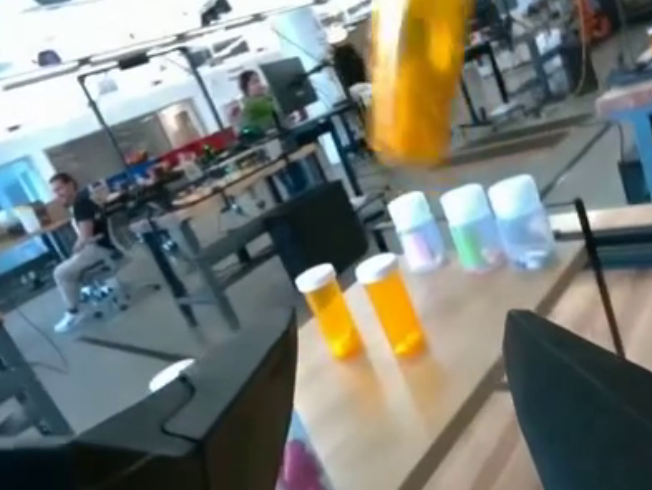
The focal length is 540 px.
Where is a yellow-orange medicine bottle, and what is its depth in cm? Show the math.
Location: (379, 273)
Edge pixels: (372, 256), (408, 356)
Apparent span = sqrt((408 - 372)^2 + (356 - 256)^2) = 106 px
True span ≈ 6.7 cm
Distance = focal length * true span / apparent span = 540 * 6.7 / 106 = 34.1 cm
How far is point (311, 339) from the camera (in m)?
0.415
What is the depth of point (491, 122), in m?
5.702
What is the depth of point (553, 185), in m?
3.304
